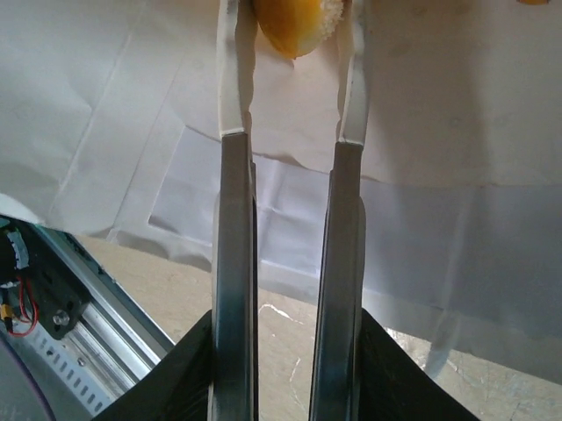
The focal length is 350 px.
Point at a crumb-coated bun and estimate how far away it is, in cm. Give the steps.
Location: (295, 25)
Endpoints: (262, 29), (335, 29)
Size in pixels = 335 - 262 = 73 px
Real size ≈ 2.5 cm
Distance = focal length · real size / size in pixels = 350 · 2.5 / 73 = 12.0 cm
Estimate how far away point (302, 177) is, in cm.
22.0
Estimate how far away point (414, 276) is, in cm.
20.6
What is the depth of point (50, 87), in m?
0.28
